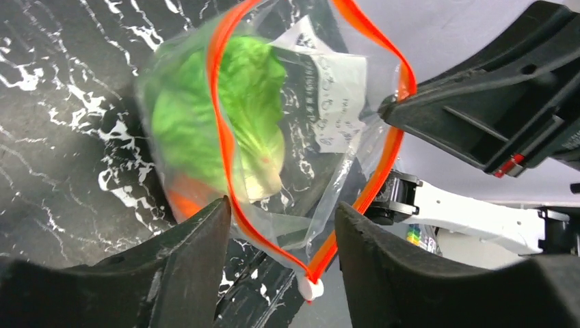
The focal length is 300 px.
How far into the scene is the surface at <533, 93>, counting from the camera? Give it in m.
approx. 0.177 m

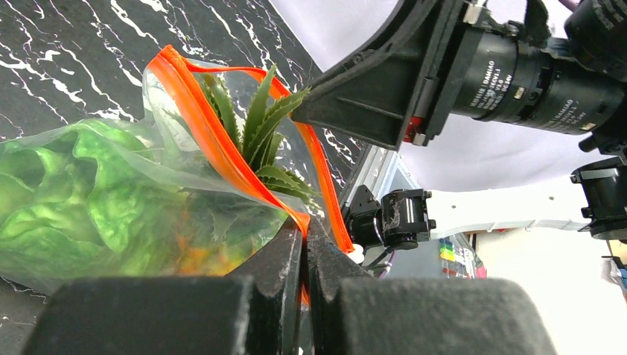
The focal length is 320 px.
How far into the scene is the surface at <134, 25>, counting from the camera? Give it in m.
approx. 0.399 m

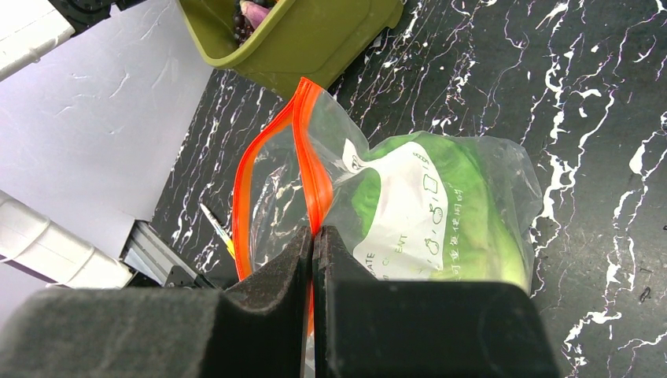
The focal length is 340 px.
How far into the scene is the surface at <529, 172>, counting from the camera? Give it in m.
approx. 0.339 m

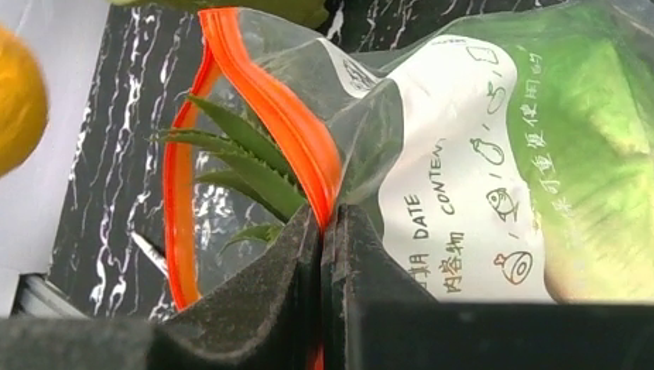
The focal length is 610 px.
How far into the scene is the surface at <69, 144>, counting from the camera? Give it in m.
approx. 0.795 m

